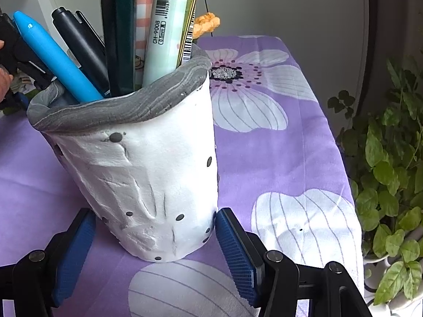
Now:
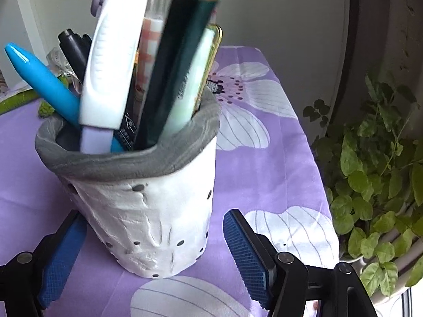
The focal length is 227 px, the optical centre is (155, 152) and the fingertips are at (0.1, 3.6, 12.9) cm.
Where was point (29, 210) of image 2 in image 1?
[41, 193]
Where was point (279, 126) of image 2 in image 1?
[298, 109]
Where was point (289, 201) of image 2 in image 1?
[308, 183]
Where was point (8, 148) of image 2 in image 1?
[27, 137]
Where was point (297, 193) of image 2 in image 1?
[316, 175]
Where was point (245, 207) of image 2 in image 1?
[259, 188]
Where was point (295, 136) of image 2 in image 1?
[315, 118]
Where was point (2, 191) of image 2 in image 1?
[17, 175]
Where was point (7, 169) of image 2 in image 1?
[24, 156]
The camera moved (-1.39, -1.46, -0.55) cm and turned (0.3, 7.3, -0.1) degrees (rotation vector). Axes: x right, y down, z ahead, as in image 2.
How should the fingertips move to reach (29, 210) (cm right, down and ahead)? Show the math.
Same point in image 1: (41, 193)
Lens distortion: too large to triangulate
Depth: about 17.7 cm
Right of the camera: about -11.4 cm
Down from the camera: about 5.3 cm
Offset = (right, down, depth) - fingertips = (-11.4, 5.3, 17.7) - (0.1, 3.6, 12.9) = (-11.5, 1.7, 4.8) cm
Is that point where the fingertips would close? no
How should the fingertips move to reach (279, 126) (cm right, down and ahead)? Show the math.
Same point in image 1: (298, 109)
Lens distortion: too large to triangulate
Depth: about 20.9 cm
Right of the camera: about 12.8 cm
Down from the camera: about -2.6 cm
Offset = (right, down, depth) - fingertips = (12.8, -2.6, 20.9) - (0.1, 3.6, 12.9) = (12.7, -6.2, 8.0) cm
Is that point where the fingertips would close? no
